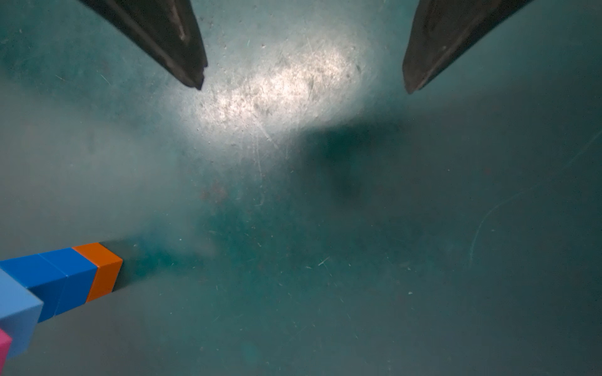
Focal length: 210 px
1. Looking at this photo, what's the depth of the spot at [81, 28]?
188 mm
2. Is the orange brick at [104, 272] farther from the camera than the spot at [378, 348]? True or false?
true
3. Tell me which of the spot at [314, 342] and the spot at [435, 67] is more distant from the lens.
the spot at [314, 342]
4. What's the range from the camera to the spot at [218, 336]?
163 mm
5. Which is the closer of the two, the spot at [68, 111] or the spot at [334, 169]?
the spot at [334, 169]
